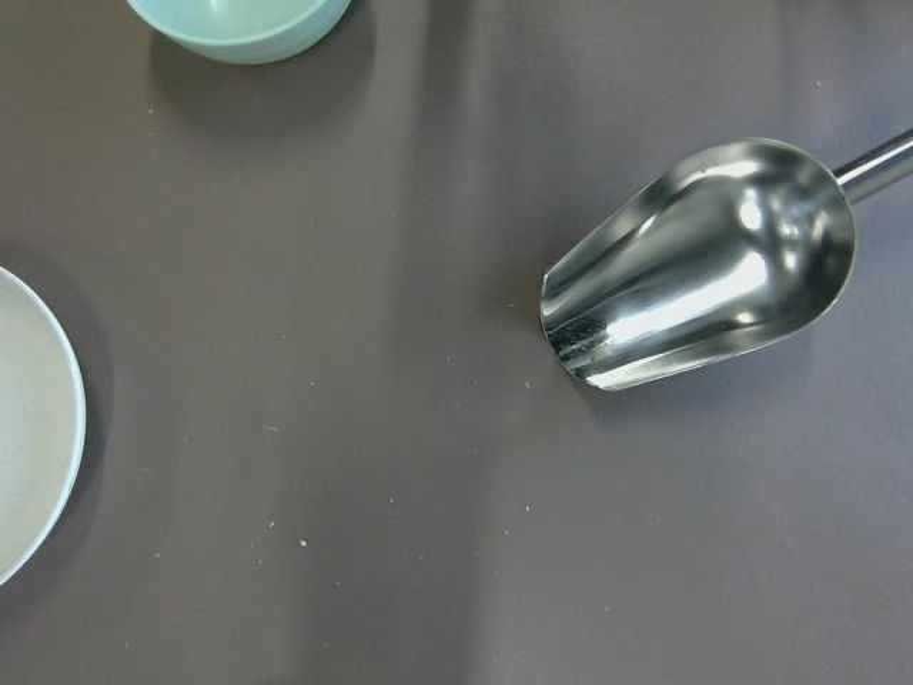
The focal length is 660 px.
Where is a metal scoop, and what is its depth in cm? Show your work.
Pixel: (699, 264)
Edge pixels: (701, 152), (765, 344)
Size in the image = √((765 - 701)² + (344 - 152)²) = 202 px
Real size ≈ 9.3 cm
Depth = focal length · real size / size in the image = 660 · 9.3 / 202 = 30.4 cm
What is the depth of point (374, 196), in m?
0.363
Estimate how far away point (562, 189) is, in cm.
35.4
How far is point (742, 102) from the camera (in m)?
0.350
